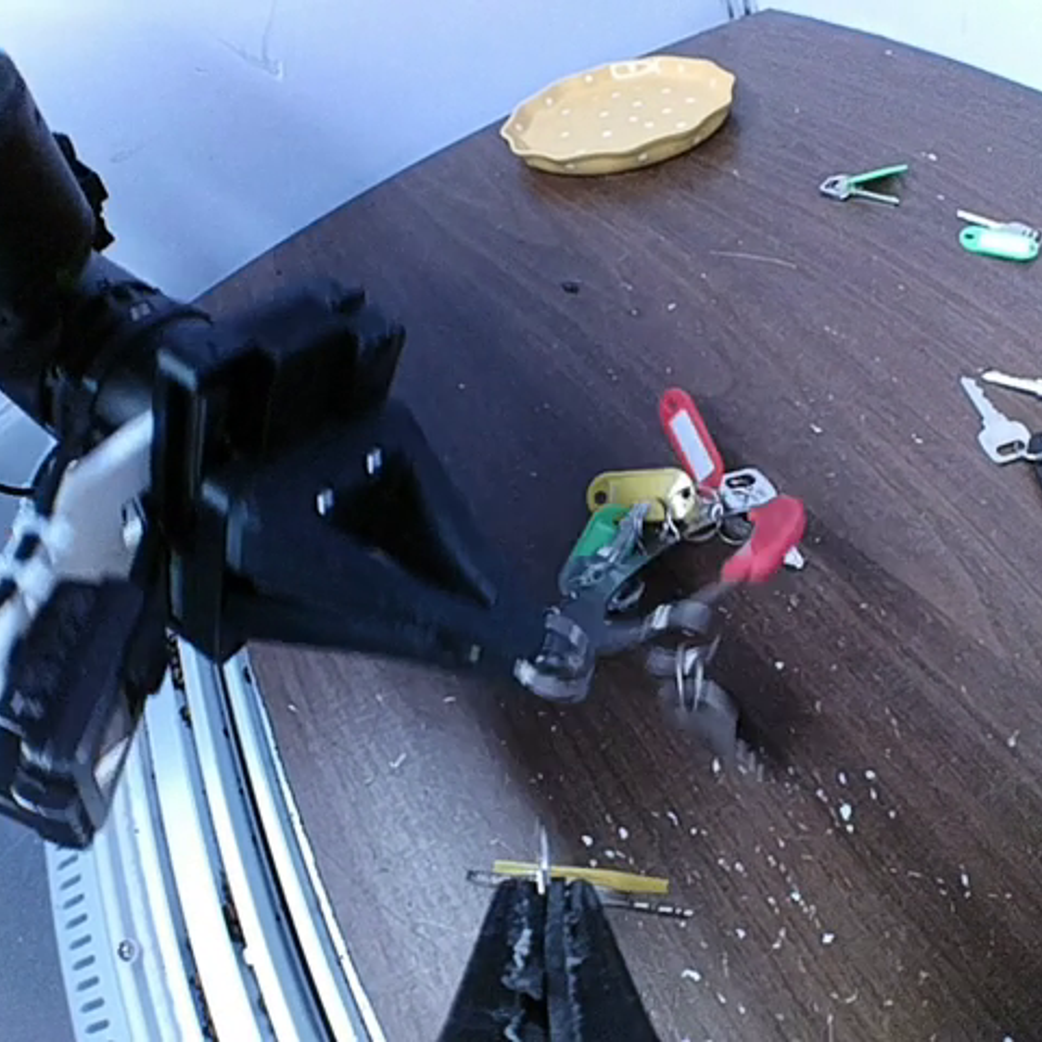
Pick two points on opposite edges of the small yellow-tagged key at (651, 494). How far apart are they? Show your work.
Physical span ≈ 4.8 cm
Edge pixels: (589, 499), (695, 492)
Span in pixels = √((695 − 589)² + (499 − 492)²) = 106 px
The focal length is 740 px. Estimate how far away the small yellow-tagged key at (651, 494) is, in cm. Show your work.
Distance = focal length × physical span ÷ span in pixels = 740 × 4.8 ÷ 106 = 33.5 cm
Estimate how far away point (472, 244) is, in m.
0.503
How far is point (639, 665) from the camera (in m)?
0.281
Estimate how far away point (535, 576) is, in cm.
32.1
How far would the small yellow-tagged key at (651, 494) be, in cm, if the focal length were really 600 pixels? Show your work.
Distance = focal length × physical span ÷ span in pixels = 600 × 4.8 ÷ 106 = 27.2 cm
